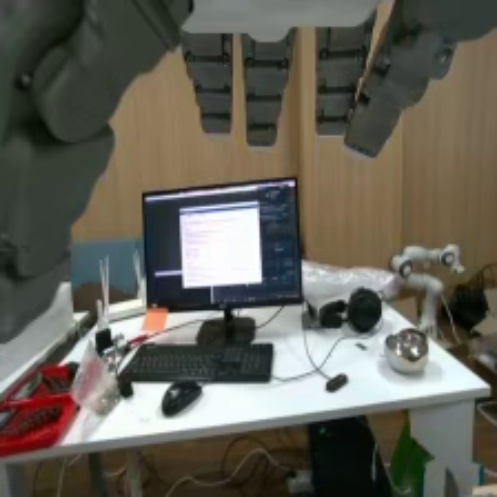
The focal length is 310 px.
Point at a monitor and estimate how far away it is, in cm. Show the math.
Pixel: (225, 247)
Endpoints: (147, 267), (300, 257)
Size in the image = sqrt((300 - 147)^2 + (267 - 257)^2) = 153 px
Physical size ≈ 53.9 cm
Distance = focal length * physical size / size in the image = 310 * 53.9 / 153 = 109.2 cm
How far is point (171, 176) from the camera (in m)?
2.801
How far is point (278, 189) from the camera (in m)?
1.044
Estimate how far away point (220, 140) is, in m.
2.762
